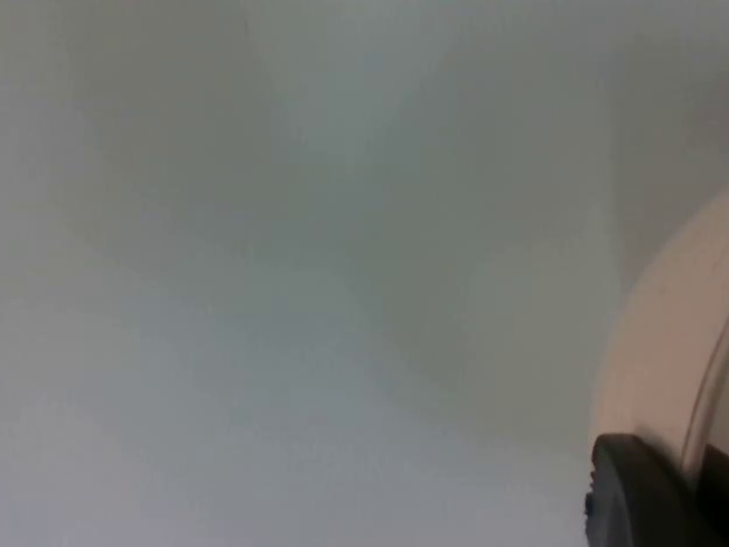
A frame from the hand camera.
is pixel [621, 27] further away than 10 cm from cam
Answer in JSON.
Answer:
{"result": true}
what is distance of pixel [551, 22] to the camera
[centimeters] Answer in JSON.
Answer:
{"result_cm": 22}
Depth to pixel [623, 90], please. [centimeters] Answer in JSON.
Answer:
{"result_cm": 22}
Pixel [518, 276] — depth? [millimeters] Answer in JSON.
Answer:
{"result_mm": 228}
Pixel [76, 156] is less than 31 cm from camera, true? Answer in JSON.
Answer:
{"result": true}
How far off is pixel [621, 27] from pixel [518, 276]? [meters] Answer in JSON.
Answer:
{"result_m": 0.08}
